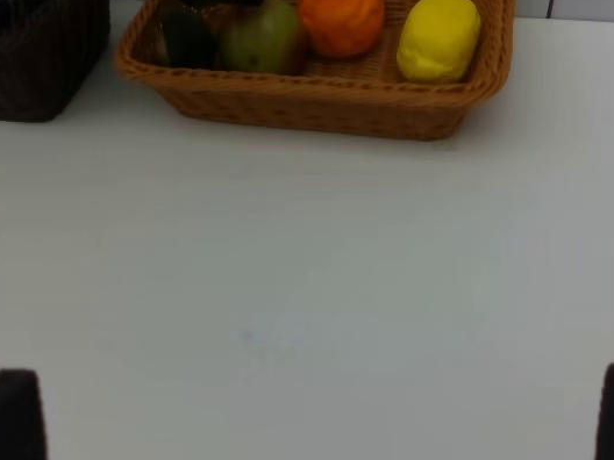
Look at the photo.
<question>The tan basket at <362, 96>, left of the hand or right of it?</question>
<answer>right</answer>
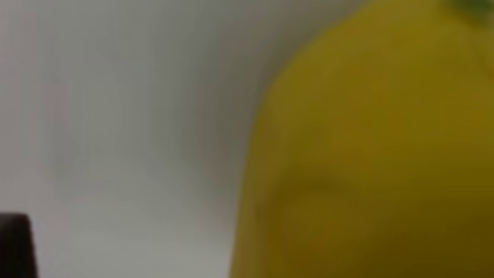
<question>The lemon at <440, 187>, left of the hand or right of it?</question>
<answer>right</answer>
